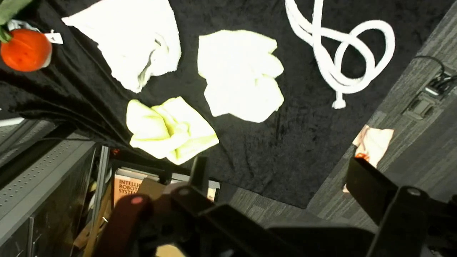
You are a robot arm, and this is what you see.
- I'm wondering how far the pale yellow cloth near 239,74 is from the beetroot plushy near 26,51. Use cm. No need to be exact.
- 39 cm
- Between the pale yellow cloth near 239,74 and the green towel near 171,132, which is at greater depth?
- the green towel
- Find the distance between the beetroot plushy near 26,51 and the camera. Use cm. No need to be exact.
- 47 cm
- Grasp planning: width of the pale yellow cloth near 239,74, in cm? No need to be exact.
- 15 cm
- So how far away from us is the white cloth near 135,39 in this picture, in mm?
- 479 mm
